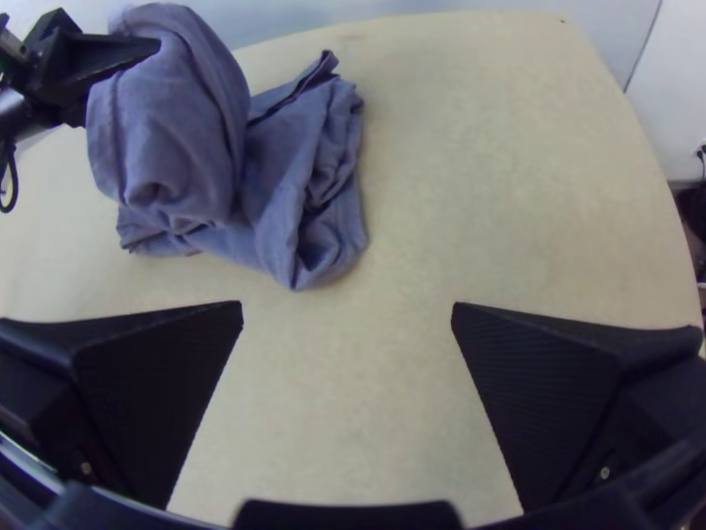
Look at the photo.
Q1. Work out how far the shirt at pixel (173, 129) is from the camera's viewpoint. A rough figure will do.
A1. 17 centimetres

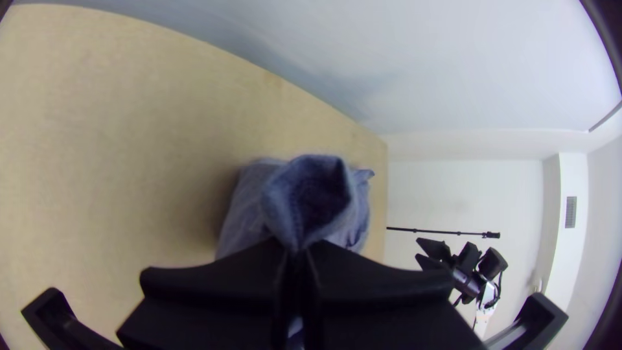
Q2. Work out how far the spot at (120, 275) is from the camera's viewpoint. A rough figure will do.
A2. 17 centimetres

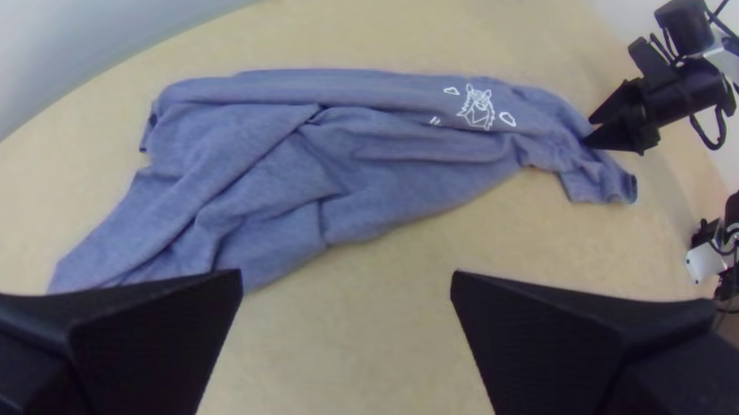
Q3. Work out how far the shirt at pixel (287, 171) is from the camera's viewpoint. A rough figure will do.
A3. 29 centimetres

